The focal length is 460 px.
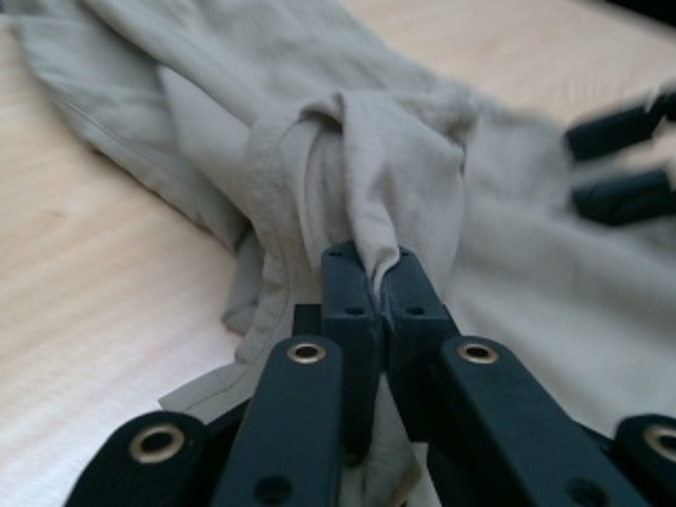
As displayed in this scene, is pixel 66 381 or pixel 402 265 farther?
pixel 66 381

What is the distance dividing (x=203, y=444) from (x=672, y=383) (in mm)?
204

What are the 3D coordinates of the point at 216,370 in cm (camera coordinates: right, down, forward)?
(-4.6, 4.4, 17.0)

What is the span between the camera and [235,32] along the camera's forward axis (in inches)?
11.44

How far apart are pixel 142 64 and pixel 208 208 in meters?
0.113

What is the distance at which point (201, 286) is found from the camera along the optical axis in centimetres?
19.7

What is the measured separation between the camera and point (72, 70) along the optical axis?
0.257 metres

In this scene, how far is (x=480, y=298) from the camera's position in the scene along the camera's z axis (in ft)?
0.677

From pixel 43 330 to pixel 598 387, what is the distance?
221mm

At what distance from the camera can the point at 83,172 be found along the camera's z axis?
9.28 inches

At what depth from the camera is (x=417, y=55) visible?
350 mm

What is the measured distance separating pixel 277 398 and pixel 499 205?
203mm

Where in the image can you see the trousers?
(368, 136)

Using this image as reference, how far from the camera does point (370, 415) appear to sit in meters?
0.079

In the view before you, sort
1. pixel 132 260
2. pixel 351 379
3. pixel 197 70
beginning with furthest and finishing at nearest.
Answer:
pixel 197 70 > pixel 132 260 > pixel 351 379

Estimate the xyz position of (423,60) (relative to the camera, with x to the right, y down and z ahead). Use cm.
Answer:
(6.4, -14.5, 34.7)

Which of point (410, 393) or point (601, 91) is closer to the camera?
point (410, 393)

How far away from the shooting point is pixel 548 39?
0.389m
